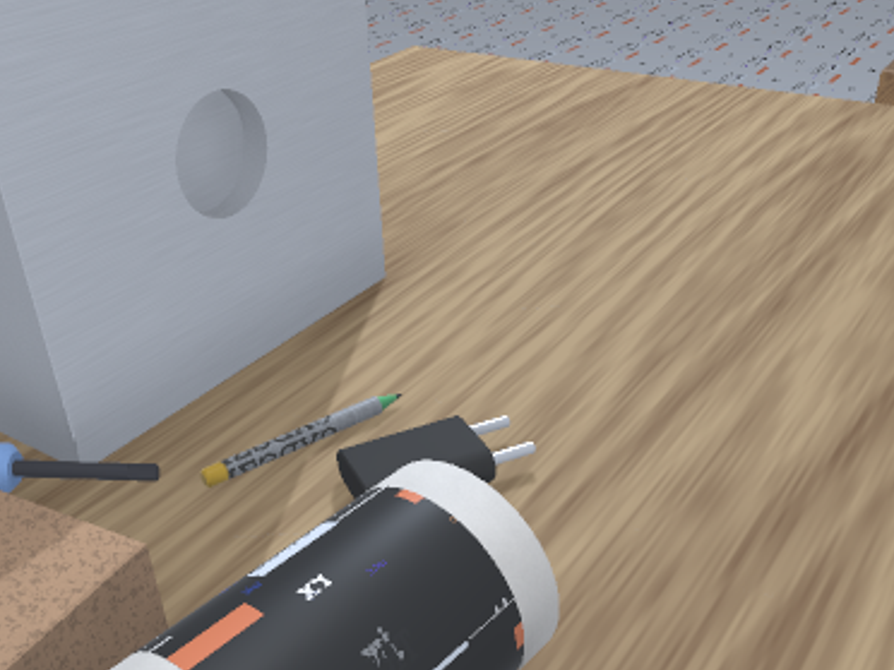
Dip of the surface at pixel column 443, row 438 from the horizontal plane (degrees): 0°
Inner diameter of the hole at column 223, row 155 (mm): 49 millimeters
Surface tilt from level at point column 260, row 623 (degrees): 1°
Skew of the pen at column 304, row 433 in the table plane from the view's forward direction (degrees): 53°
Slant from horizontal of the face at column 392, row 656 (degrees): 48°
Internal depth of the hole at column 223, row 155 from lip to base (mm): 12 millimeters
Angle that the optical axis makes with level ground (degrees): 29°
